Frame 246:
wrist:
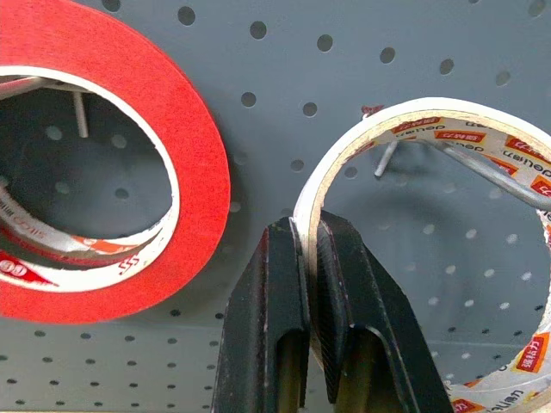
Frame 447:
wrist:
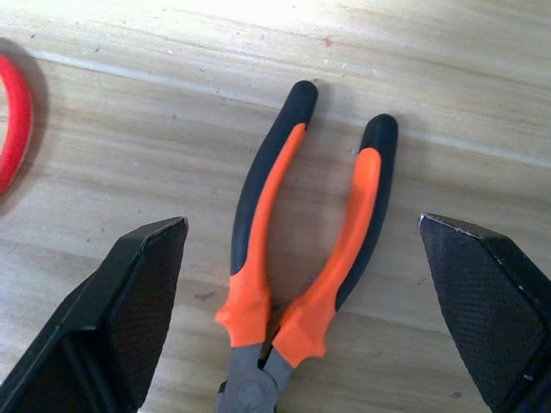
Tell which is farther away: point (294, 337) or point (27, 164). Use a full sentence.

Checking point (294, 337) against point (27, 164), the farther from the camera turns out to be point (27, 164).

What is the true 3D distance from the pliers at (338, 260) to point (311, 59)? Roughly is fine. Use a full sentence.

A straight line from the pliers at (338, 260) to point (311, 59) would be 9 centimeters long.

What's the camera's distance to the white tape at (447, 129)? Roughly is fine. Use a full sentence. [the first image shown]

The z-distance from the camera to the white tape at (447, 129) is 9 centimeters.

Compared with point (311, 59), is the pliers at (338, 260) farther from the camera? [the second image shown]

No.

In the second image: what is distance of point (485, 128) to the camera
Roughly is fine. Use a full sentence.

By my estimate, point (485, 128) is 15 centimeters from the camera.

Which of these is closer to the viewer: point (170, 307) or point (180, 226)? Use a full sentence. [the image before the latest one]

Between point (170, 307) and point (180, 226), the one closer to the camera is point (180, 226).

